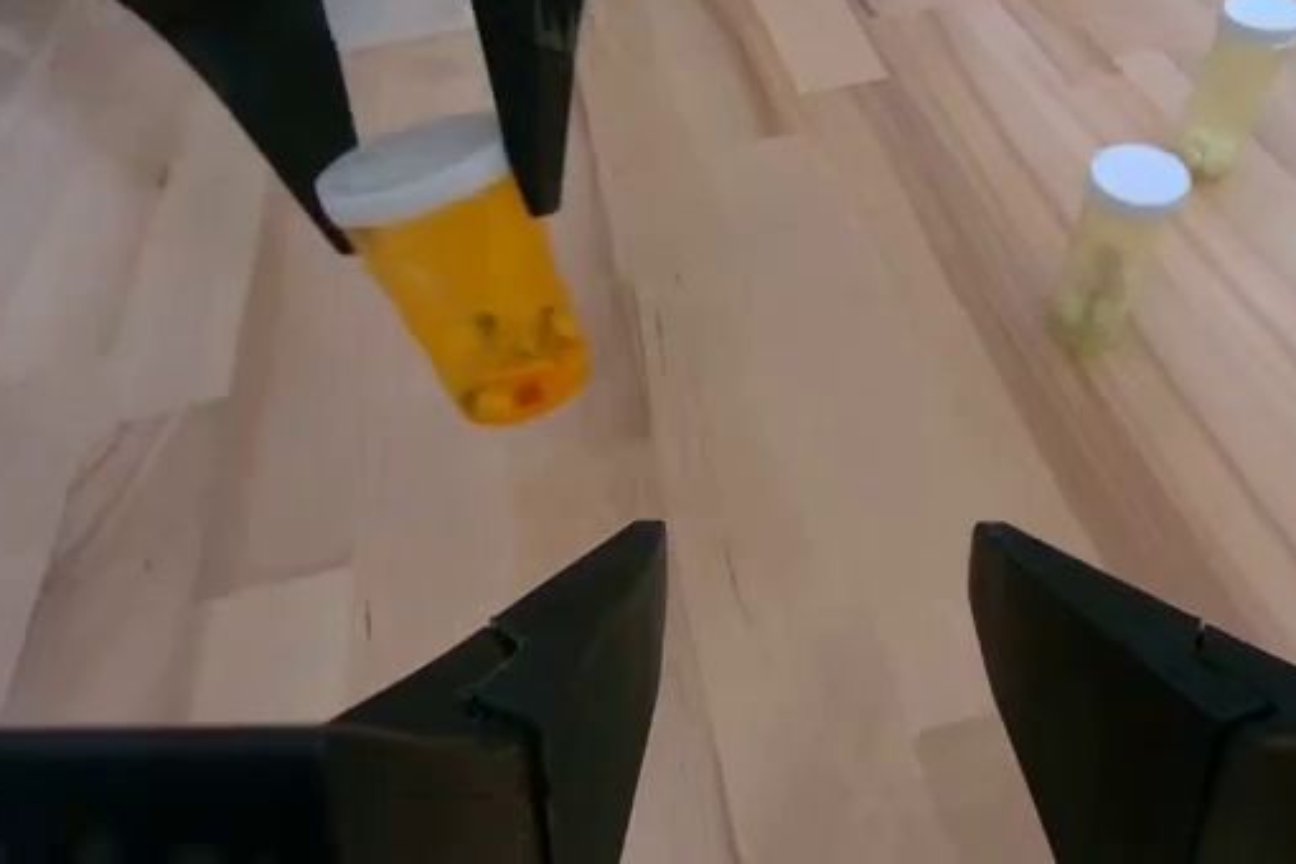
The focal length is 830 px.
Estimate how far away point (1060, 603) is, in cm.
8.1
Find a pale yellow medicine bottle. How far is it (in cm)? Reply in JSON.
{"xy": [1139, 189], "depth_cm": 22.0}
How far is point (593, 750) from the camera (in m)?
0.07
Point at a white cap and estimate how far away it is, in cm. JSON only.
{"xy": [420, 166], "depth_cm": 17.7}
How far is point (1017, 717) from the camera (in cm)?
9.2
